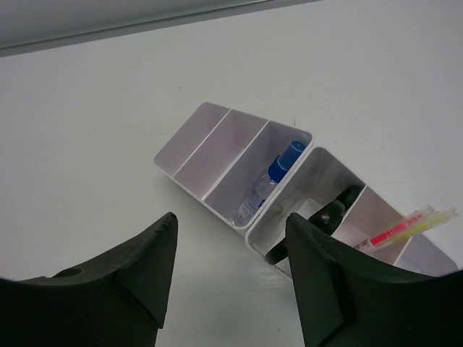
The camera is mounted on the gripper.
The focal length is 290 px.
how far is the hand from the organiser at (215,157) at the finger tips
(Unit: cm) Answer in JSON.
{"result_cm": 16.7}
